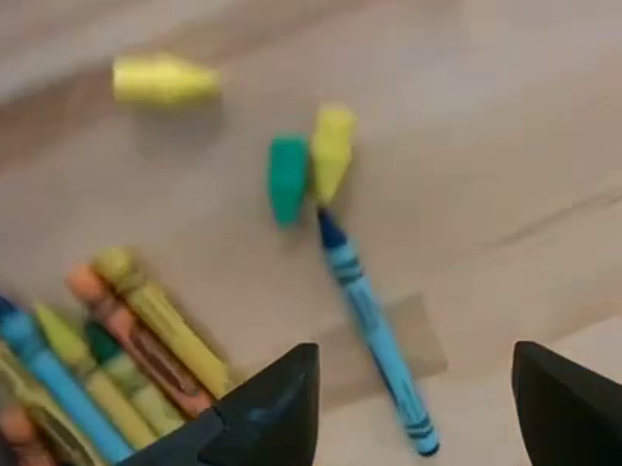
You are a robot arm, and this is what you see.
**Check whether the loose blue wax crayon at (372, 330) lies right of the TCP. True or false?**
false

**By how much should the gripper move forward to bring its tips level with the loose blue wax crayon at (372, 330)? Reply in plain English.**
The remaining forward travel before the fingers are even with the loose blue wax crayon at (372, 330) is 5.0 centimeters.

